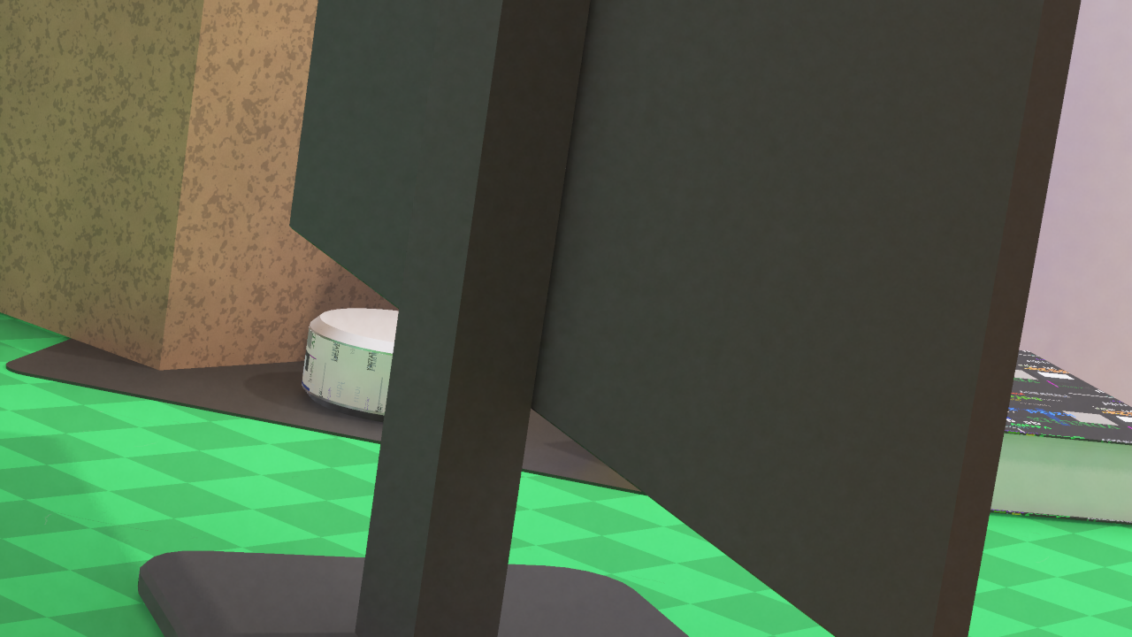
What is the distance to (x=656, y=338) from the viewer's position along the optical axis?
660 millimetres

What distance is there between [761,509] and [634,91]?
0.457ft

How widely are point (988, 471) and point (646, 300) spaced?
0.169m

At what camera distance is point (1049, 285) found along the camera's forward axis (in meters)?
3.989

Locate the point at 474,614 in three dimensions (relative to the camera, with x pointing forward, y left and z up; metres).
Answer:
(0.745, 0.026, -0.084)

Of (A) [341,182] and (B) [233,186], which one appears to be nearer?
(A) [341,182]

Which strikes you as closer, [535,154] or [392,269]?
[535,154]

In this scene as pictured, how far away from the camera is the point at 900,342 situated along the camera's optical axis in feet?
1.771

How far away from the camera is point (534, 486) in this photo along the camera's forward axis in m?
1.052

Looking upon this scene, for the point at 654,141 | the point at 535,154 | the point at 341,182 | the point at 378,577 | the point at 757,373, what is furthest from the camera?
the point at 341,182

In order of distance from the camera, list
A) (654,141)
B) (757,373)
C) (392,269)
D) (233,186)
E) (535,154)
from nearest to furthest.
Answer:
(757,373), (654,141), (535,154), (392,269), (233,186)

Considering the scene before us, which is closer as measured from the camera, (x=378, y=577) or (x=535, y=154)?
(x=535, y=154)

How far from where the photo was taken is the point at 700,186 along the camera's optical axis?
641mm

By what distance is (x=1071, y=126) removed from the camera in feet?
12.943

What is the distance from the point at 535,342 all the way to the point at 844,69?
18.5cm

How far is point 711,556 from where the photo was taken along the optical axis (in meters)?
0.983

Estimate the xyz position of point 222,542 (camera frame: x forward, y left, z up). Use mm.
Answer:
(905, 118, -77)

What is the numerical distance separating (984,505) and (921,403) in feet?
0.085

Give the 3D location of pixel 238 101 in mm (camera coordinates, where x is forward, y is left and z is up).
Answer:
(1156, 144, 96)

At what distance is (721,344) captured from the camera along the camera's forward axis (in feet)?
2.044

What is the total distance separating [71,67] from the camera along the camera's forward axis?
119.0 centimetres

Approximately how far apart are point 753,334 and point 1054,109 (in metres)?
0.123

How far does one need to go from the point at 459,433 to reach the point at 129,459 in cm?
30.2
